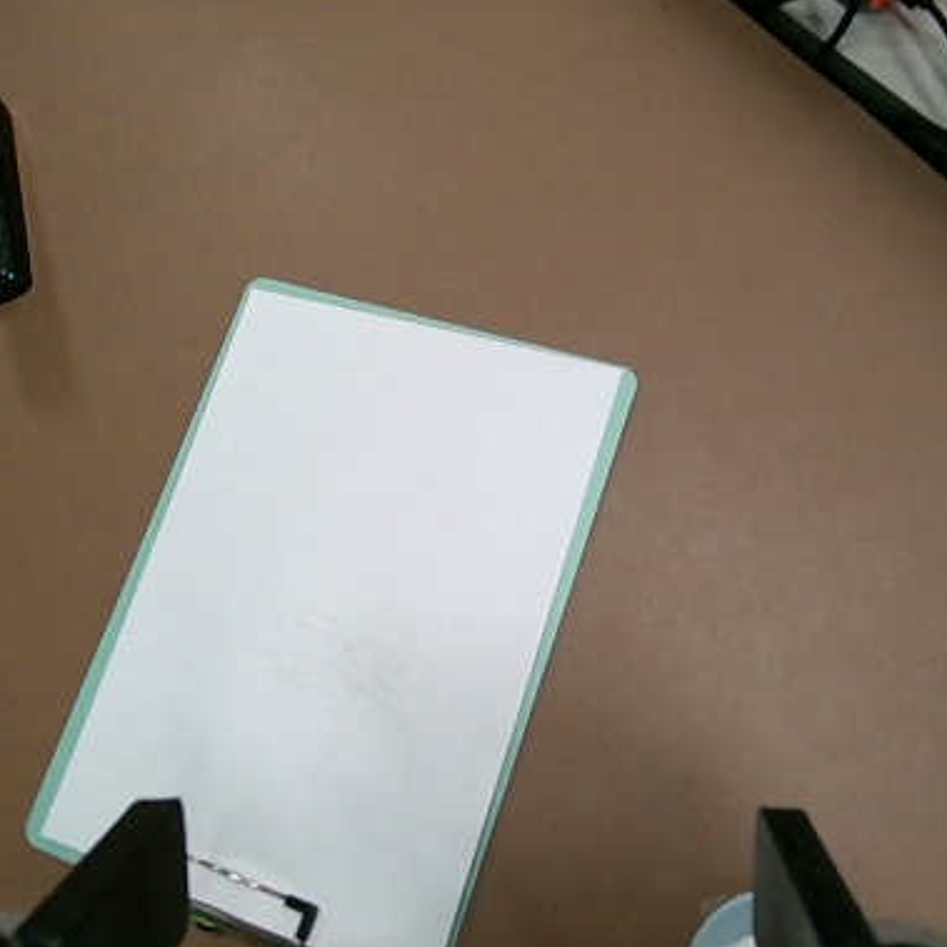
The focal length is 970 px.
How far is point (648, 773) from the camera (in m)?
0.423
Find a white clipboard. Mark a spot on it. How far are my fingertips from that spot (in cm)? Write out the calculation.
Where the fingertips would meet: at (479, 828), depth ≈ 16.4 cm
White clipboard: at (346, 630), depth ≈ 46.4 cm
Ahead = object depth − fingertip depth = 46.4 − 16.4 = 30.0 cm
Right of the fingertips ≈ -8.4 cm
Down from the fingertips ≈ 1.4 cm
Total distance = √(ahead² + right² + down²) = √(30.0² + (-8.4)² + 1.4²) = 31.2 cm
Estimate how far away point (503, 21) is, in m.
0.540
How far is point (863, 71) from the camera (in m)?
0.499
